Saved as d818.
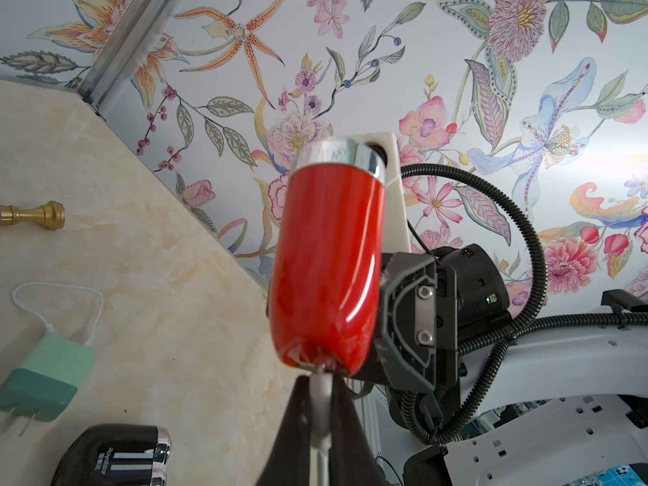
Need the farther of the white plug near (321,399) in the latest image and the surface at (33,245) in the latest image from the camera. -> the surface at (33,245) in the latest image
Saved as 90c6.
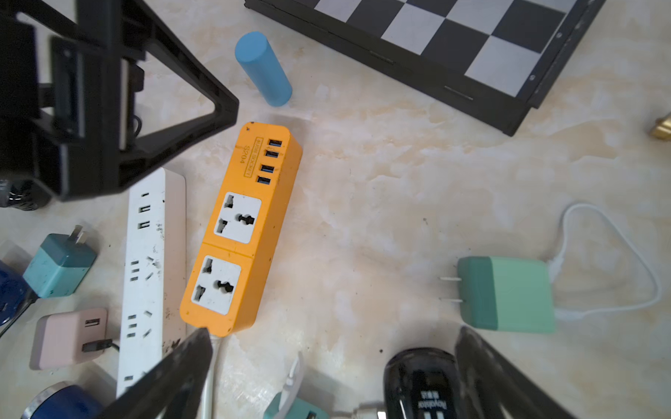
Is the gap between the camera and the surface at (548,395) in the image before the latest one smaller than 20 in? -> yes
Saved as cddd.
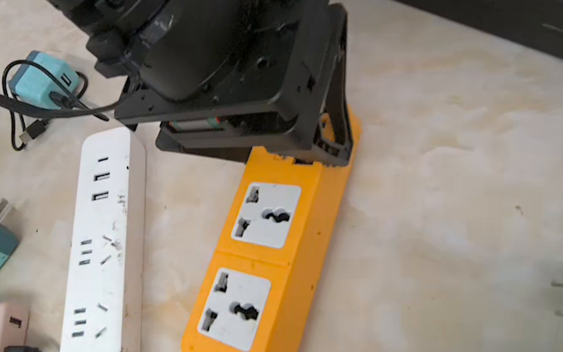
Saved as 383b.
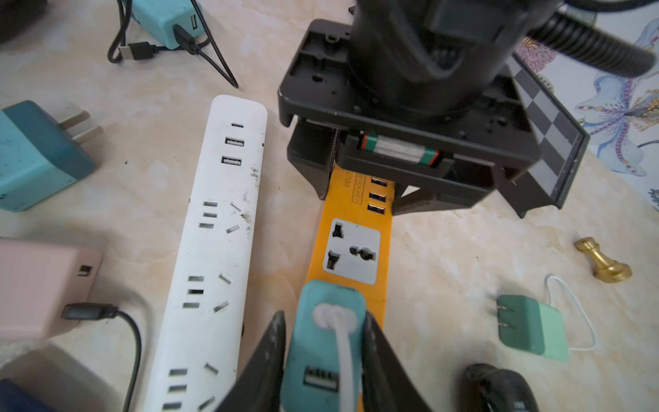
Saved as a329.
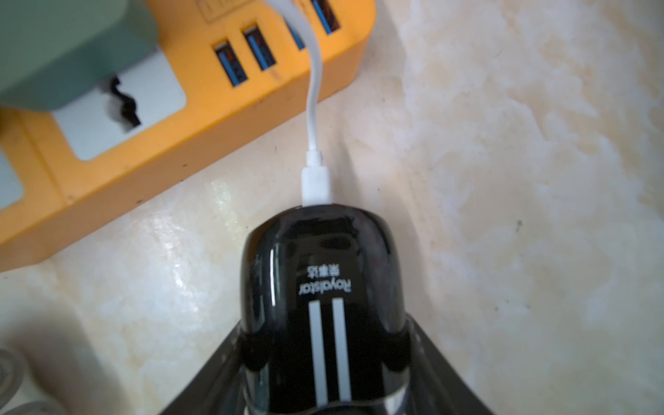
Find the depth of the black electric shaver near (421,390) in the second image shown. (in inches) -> approximately 5.8 in
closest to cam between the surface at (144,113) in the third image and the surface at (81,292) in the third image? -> the surface at (144,113) in the third image
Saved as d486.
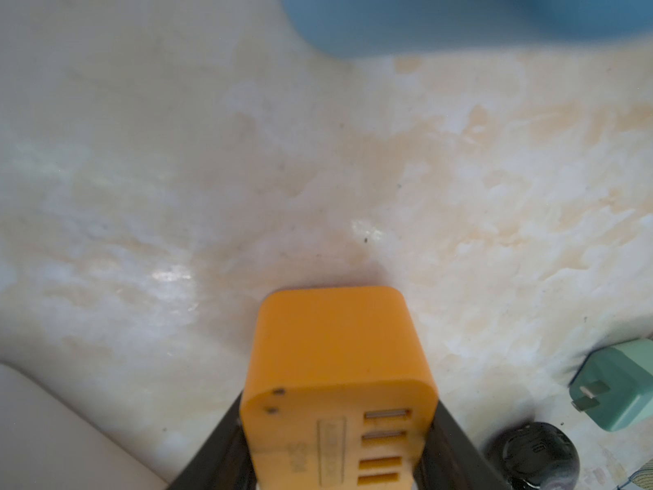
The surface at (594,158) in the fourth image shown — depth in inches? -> approximately 14.9 in
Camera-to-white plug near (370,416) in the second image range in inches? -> approximately 7.0 in
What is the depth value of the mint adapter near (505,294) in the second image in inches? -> approximately 6.1 in
